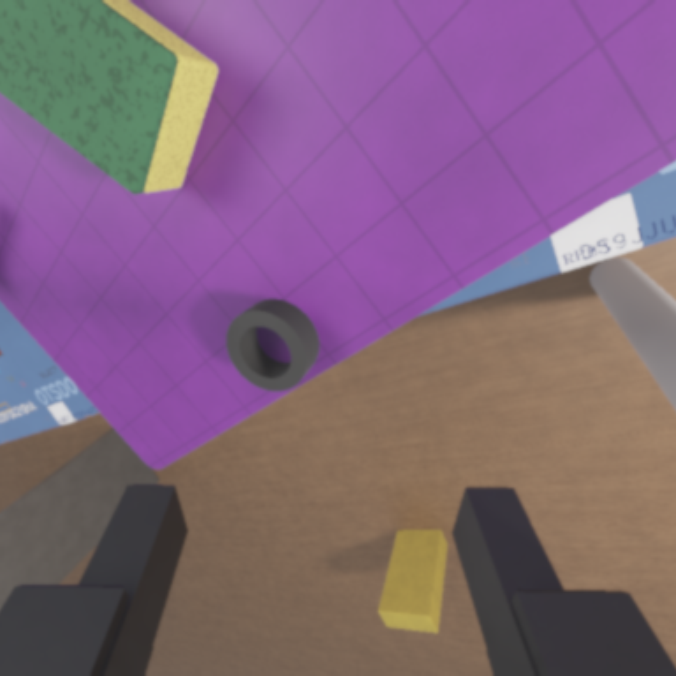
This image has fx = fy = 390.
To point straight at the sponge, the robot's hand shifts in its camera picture up.
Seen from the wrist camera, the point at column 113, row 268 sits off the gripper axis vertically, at 6 mm up.
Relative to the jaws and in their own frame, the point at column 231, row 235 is 48 mm to the left, 38 mm up and 139 mm forward.
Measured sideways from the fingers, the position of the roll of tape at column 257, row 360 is 37 mm to the left.
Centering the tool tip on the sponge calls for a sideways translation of 93 mm to the left.
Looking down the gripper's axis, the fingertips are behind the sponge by 125 mm.
